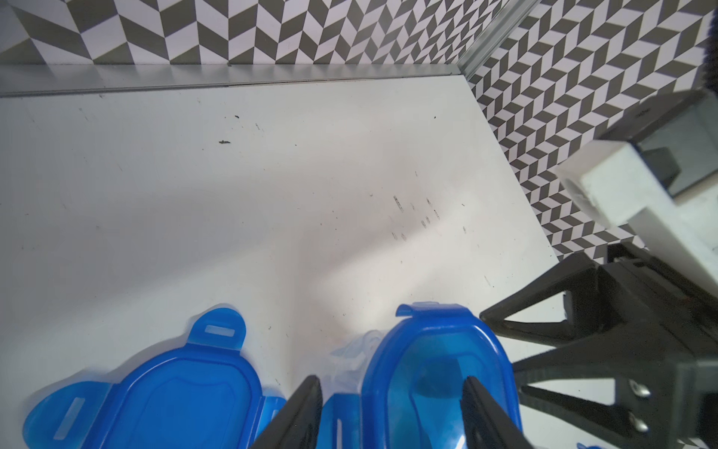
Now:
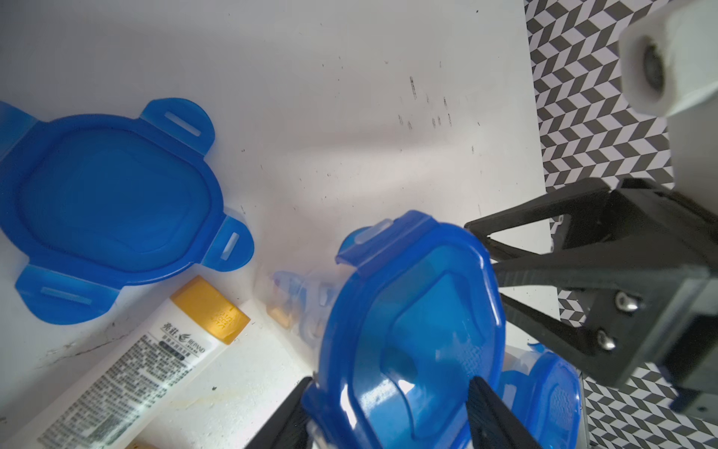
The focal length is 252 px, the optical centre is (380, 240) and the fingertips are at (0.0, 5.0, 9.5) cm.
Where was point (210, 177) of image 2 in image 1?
[247, 368]
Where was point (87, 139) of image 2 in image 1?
[148, 381]
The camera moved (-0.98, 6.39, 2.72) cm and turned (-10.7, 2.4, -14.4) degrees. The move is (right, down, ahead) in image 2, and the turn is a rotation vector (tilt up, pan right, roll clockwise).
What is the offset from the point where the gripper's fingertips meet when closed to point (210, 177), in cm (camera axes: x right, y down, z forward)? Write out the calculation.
Match in image 1: (247, 368)
Lens distortion: small, but non-square pixels can throw off triangulation
Depth by eye: about 16.3 cm
Right of the camera: about -11.1 cm
Down from the camera: about -3.8 cm
From the fingertips = (right, down, depth) - fingertips = (-11.1, -3.8, 16.3) - (0.0, 5.0, 9.5) = (-11.1, -8.8, 6.8) cm
Between the fingers? no
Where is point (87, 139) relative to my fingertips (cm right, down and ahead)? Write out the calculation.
Match in image 1: (148, 381)
Lens distortion: small, but non-square pixels can throw off triangulation
Depth by eye: about 13.3 cm
Right of the camera: about -15.5 cm
Down from the camera: about -5.0 cm
From the fingertips = (right, down, depth) - fingertips = (-15.5, -5.0, 13.3) - (0.0, 5.0, 9.5) = (-15.5, -10.0, 3.8) cm
Between the fingers? no
